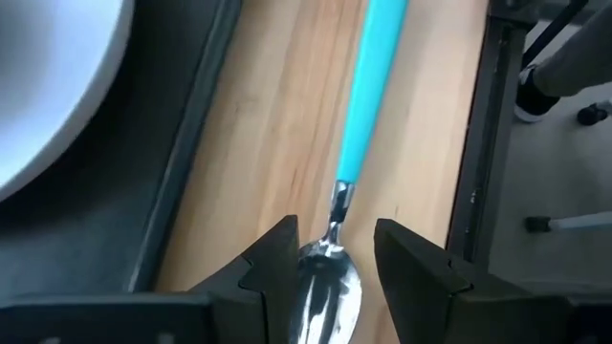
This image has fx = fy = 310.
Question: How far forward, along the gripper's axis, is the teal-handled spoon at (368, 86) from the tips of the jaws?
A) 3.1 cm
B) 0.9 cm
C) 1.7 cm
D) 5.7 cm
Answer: D

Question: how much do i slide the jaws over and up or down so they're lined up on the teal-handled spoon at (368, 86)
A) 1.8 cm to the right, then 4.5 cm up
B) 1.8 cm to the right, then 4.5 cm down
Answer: A

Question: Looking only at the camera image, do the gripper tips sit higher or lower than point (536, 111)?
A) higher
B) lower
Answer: B

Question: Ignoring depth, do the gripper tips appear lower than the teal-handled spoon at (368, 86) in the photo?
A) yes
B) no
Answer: A

